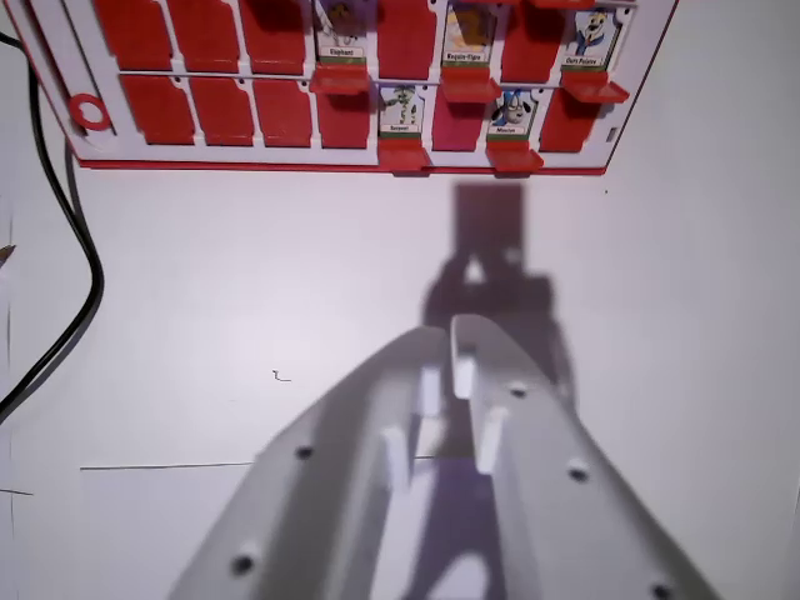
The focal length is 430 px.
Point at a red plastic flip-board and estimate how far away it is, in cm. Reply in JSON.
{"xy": [225, 106], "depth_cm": 22.7}
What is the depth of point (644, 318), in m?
0.275
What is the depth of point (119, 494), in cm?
24.8
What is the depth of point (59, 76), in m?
0.210
